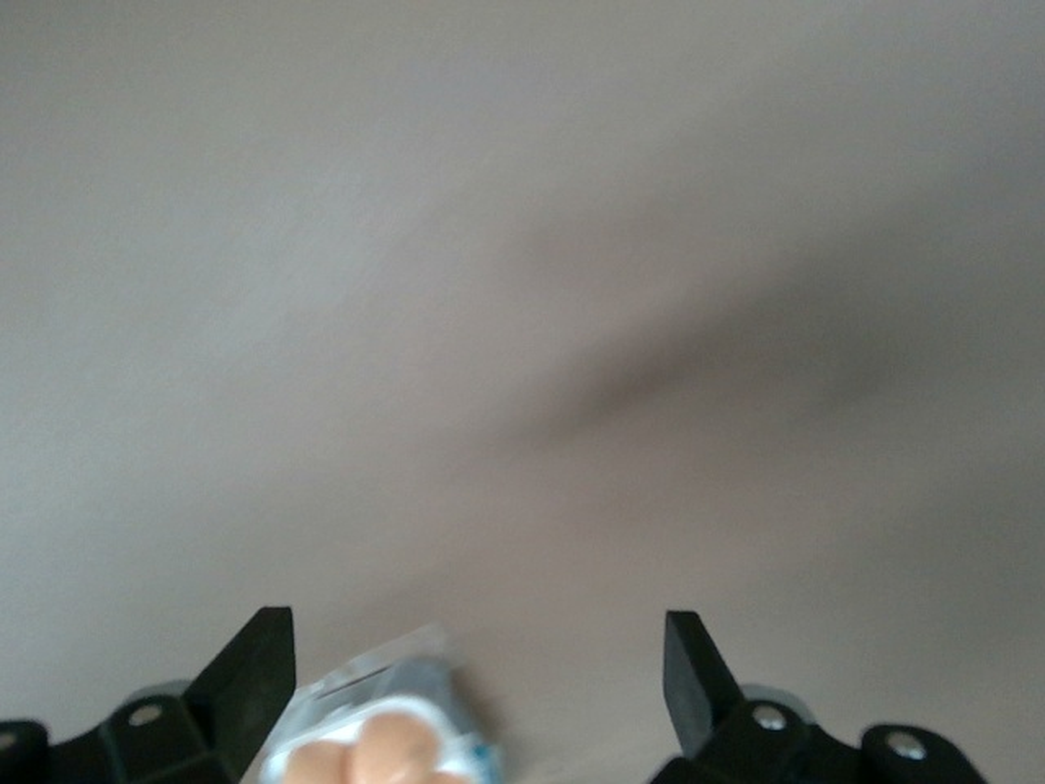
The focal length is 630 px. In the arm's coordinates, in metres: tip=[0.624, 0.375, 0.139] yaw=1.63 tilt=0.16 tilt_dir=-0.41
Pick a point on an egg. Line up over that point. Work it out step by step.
Egg: at (397, 747)
Going straight down, the gripper lands at: (522, 442)
Offset right in the picture ≈ -0.059 m
Offset up in the picture ≈ -0.144 m
Picture right, in the arm's axes = (cos(yaw), sin(yaw)) = (cos(1.63), sin(1.63)) = (-0.059, 0.998)
Picture up, in the arm's axes = (-sin(yaw), cos(yaw)) = (-0.998, -0.059)
Move = offset right · picture right + offset up · picture up = -0.059 · (-0.059, 0.998) + (-0.144) · (-0.998, -0.059) = (0.147, -0.050) m
New position = tip + move = (0.624, 0.375) + (0.147, -0.050) = (0.771, 0.325) m
Distance to move = √(0.147² + (-0.050)²) = 0.155 m
Already lined up (within 0.02 m)? 0.155 ≥ 0.02, so no
